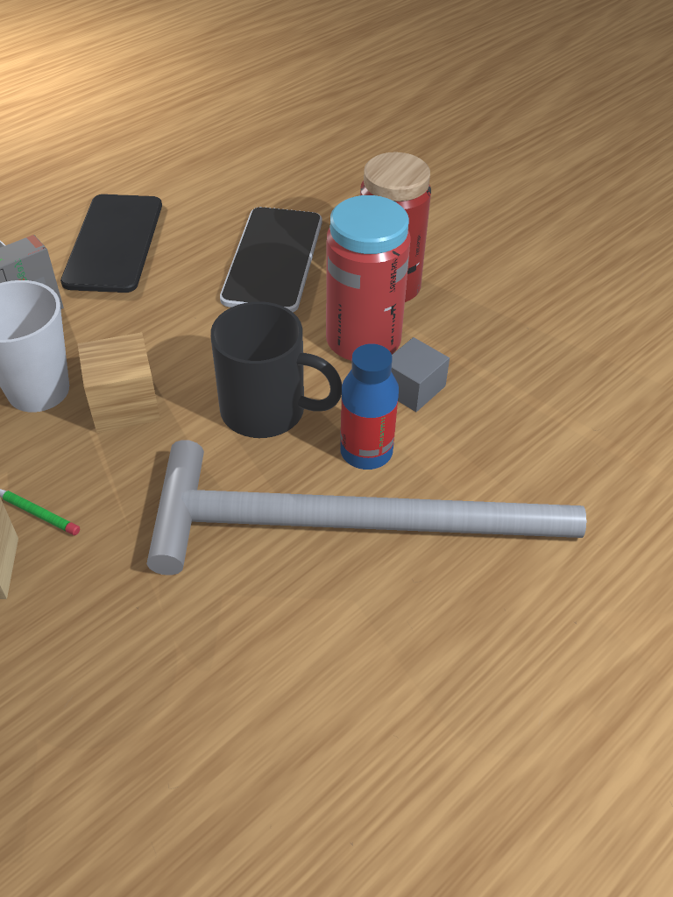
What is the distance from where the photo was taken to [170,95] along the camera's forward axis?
1127 mm

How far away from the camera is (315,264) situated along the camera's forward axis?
91.0 centimetres

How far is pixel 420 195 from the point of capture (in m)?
0.78

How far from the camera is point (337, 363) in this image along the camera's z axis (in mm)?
817

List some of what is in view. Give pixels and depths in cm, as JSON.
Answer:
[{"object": "phone", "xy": [272, 257], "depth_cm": 90.2}, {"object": "pen", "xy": [39, 512], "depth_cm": 69.3}]

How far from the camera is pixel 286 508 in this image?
2.229 feet

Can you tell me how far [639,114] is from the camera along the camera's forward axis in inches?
43.78

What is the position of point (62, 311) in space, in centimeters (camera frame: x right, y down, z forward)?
(-26.1, -13.1, 85.8)

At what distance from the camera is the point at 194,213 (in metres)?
0.96

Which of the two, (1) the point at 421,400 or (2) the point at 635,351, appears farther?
(2) the point at 635,351

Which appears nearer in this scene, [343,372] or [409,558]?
[409,558]

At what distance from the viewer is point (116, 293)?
876 mm

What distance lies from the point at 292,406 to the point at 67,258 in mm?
327

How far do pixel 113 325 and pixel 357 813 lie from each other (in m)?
0.50

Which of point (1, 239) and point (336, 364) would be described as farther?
point (1, 239)

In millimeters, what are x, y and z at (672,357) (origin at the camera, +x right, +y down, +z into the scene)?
(309, -83, 827)

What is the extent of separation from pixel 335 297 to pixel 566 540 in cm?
27.8

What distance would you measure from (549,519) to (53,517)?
0.38m
